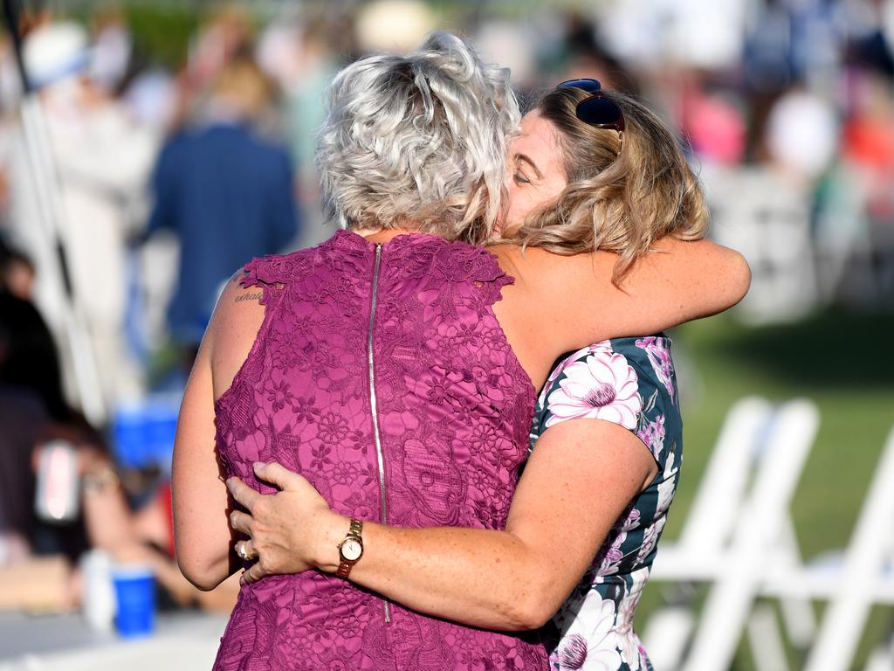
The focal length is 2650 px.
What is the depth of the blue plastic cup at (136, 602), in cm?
707.8
